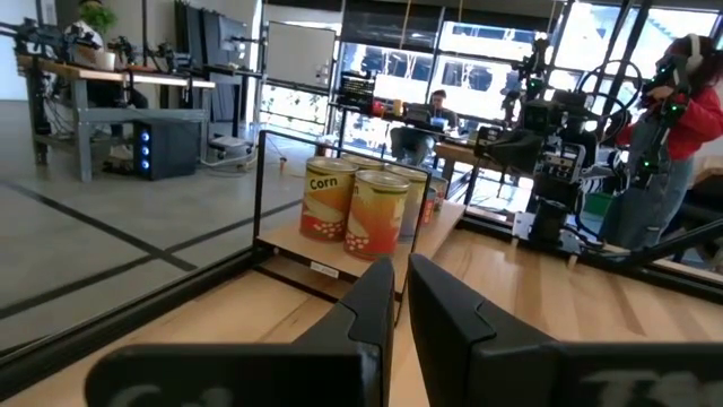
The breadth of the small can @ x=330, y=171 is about 0.06 metres.
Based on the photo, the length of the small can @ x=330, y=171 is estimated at 0.10 metres.
